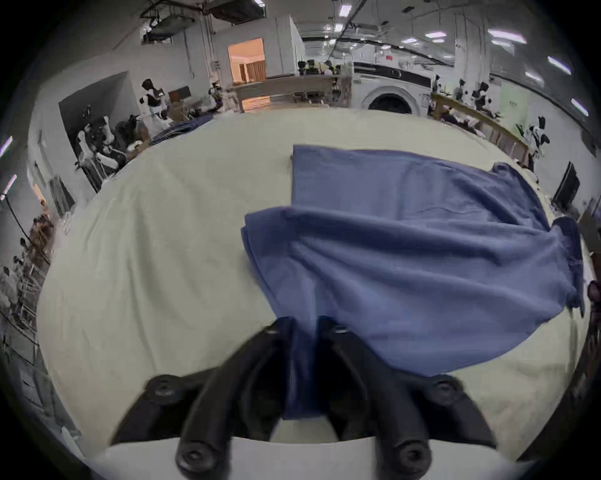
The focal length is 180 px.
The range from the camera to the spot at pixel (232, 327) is 0.11 m.
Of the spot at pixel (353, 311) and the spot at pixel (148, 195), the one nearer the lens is the spot at pixel (353, 311).
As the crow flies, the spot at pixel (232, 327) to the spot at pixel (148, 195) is 0.29 m.
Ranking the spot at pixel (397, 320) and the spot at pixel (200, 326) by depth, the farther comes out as the spot at pixel (397, 320).
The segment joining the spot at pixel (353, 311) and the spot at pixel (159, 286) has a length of 0.18 m.
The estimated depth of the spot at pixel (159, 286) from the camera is 0.13 m.
